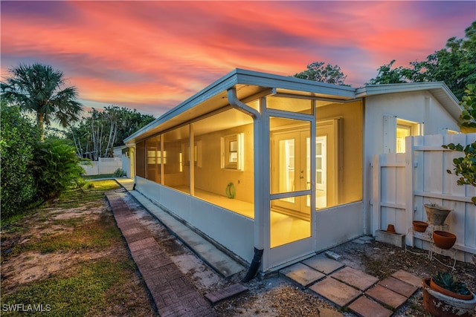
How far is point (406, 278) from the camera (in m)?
2.680
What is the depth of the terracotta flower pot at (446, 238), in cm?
299.4
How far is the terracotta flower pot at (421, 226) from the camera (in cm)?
332.6
